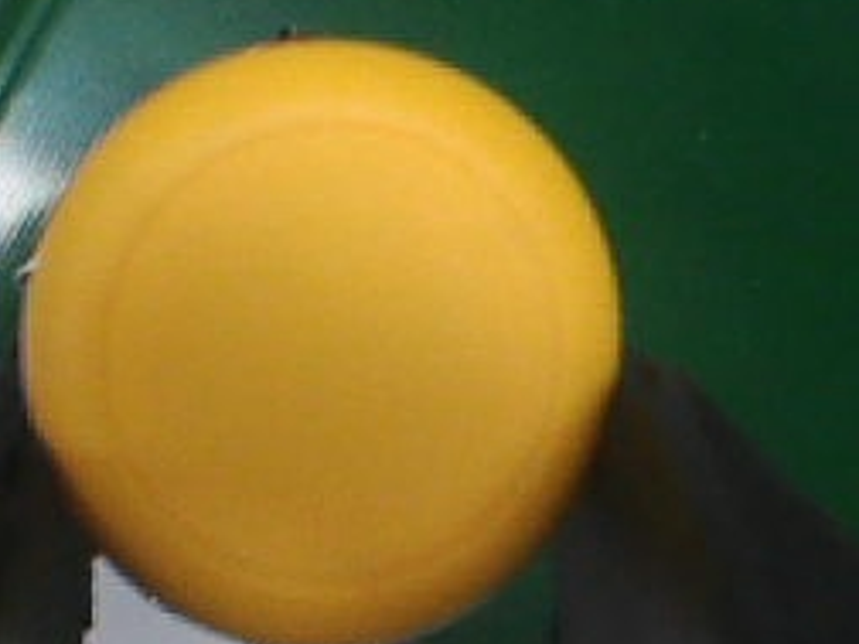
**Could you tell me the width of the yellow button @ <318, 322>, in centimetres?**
4.1 cm.

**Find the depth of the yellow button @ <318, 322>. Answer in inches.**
4.5 in.

